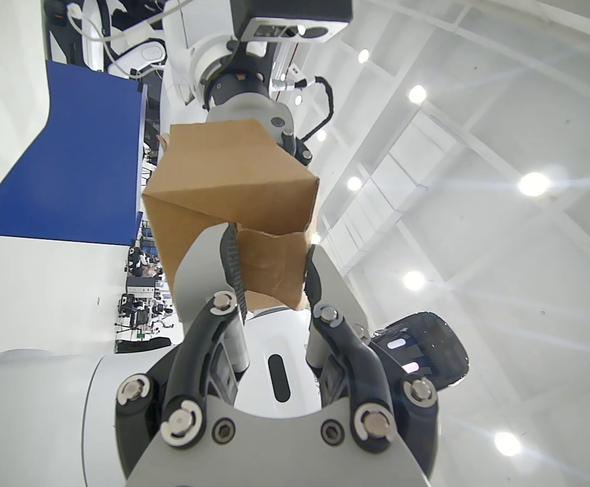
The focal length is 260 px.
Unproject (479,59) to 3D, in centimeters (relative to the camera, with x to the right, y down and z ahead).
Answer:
(311.2, -310.2, 435.3)

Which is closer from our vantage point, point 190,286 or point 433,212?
point 190,286

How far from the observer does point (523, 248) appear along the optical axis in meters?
3.936

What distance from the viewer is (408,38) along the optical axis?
5.216 m

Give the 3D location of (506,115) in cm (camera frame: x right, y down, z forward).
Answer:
(334.7, -202.6, 411.4)

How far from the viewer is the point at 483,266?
4.323 metres

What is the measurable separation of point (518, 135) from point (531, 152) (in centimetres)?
33.6

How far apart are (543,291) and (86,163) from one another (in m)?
5.197

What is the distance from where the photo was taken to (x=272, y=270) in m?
0.141

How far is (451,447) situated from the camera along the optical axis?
12.848ft

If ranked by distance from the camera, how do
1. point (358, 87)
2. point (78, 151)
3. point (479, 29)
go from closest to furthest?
point (78, 151), point (479, 29), point (358, 87)

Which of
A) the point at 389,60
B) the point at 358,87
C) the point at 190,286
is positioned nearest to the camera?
the point at 190,286

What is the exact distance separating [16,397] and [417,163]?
18.934ft

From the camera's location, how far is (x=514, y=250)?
159.18 inches

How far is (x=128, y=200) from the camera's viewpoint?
0.957 metres

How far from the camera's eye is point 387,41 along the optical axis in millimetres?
5569

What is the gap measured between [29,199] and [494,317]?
5.437 metres

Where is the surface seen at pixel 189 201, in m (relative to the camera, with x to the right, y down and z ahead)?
(-0.054, -0.022, 0.129)

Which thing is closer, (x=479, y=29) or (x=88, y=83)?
(x=88, y=83)

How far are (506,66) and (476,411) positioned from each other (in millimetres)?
5392

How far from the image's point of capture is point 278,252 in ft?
0.450

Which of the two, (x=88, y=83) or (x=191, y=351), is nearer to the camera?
(x=191, y=351)

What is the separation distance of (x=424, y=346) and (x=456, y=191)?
5.082 m
